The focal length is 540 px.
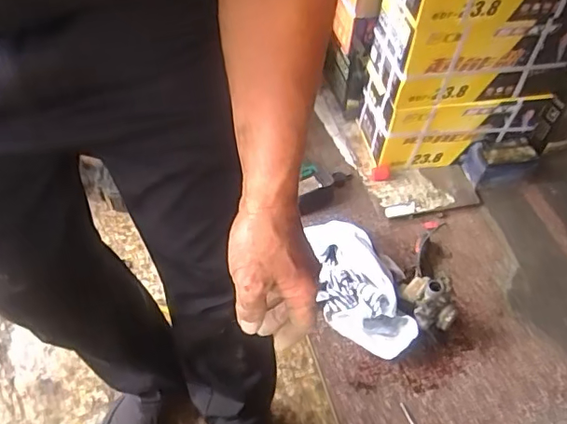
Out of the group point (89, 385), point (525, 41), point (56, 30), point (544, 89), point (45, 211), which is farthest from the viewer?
point (544, 89)

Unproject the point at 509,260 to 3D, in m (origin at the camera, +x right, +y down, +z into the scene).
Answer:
(0.513, 0.111, 1.204)

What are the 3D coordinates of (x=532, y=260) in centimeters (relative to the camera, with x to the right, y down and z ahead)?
(56.5, 11.1, 120.6)

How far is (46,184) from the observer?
0.559m

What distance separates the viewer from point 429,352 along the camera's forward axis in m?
1.064

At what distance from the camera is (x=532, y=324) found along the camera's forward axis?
3.595 ft

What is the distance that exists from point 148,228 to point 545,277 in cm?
93.9

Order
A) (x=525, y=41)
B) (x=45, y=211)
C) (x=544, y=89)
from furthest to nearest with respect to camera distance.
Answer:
1. (x=544, y=89)
2. (x=525, y=41)
3. (x=45, y=211)

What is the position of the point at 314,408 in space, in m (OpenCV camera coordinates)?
(0.059, 0.365, 0.981)

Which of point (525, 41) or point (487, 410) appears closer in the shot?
point (487, 410)

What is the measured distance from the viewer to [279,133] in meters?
0.402

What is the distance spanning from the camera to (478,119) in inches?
48.83

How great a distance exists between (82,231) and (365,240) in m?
0.633

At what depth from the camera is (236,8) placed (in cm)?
39.0

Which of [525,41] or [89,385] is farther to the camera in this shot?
[525,41]

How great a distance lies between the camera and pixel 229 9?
0.396 metres

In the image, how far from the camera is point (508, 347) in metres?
1.069

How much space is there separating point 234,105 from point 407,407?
0.769m

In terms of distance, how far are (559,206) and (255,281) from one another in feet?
3.725

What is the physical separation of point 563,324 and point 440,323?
0.272 meters

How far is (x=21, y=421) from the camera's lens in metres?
0.940

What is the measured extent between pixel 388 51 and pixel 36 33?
86.7 cm

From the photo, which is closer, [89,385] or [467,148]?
[89,385]
